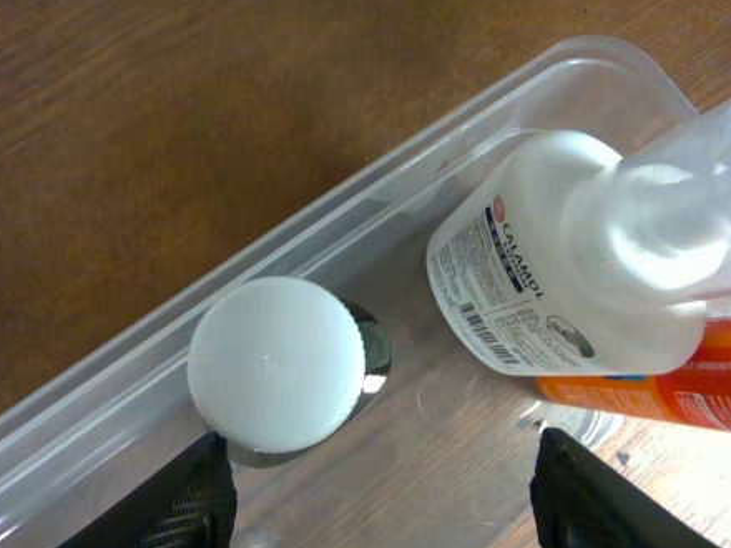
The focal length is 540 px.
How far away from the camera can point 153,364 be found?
0.202 metres

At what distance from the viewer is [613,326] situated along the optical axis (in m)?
0.114

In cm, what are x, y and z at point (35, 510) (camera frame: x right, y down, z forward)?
(-11.4, 8.2, 19.1)

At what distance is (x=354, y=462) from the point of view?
0.664 feet

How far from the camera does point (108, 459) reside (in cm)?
19.5

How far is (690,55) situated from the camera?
0.244m

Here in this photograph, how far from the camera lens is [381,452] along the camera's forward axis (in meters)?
0.204

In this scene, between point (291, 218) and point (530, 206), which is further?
point (291, 218)

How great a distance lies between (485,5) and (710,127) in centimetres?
19.0

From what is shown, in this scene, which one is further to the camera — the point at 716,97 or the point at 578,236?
the point at 716,97

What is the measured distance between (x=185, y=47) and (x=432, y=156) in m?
0.111

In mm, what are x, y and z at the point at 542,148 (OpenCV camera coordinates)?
(40, -29, 121)

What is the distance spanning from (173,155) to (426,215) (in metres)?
0.103

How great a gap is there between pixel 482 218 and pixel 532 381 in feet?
0.328

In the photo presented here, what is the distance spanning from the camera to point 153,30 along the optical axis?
22.3cm

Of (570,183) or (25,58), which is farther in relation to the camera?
(25,58)

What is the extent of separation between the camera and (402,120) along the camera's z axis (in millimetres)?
226

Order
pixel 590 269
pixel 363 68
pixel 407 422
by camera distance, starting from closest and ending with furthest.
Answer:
pixel 590 269
pixel 407 422
pixel 363 68

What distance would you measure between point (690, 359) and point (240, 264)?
15.3cm

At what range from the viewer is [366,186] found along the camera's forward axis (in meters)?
0.219

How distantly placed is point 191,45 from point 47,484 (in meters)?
0.175

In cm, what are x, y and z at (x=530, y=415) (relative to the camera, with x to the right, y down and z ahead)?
(6.5, 5.6, 21.1)

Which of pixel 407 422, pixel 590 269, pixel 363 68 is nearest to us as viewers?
pixel 590 269
